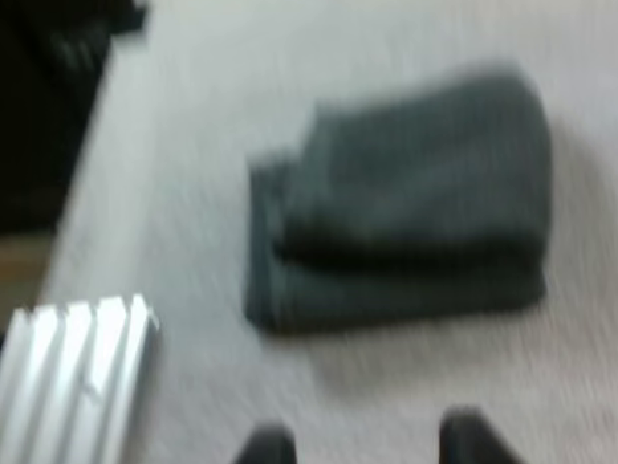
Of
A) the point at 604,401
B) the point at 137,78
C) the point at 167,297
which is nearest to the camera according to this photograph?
the point at 604,401

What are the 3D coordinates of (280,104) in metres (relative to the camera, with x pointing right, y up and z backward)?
(-0.019, 0.085, -0.542)

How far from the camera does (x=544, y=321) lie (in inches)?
14.58

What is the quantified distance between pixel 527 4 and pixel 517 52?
0.163 feet

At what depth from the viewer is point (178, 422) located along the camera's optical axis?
15.55 inches

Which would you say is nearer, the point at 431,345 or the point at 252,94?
the point at 431,345

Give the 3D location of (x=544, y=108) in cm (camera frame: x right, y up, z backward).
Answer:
(13.5, 7.1, -46.4)

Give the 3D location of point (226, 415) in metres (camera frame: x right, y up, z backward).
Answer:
(-0.040, -0.089, -0.388)

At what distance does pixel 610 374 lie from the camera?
1.128 feet

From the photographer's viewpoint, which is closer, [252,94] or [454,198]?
[454,198]

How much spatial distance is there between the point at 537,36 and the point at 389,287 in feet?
0.710

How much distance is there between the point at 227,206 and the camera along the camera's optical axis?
0.489 meters

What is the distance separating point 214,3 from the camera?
2.139ft

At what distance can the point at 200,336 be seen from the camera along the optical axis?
0.426 m

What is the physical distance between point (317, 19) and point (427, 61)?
0.355ft

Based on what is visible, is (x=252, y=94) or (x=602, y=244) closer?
(x=602, y=244)

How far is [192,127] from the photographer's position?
1.810 ft

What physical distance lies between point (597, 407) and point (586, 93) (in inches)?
7.95

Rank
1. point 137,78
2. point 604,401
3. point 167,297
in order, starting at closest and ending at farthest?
point 604,401, point 167,297, point 137,78

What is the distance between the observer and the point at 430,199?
405mm

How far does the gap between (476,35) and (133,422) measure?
32.3 cm

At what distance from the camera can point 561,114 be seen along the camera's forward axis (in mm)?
457

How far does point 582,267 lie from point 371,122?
14.7 centimetres
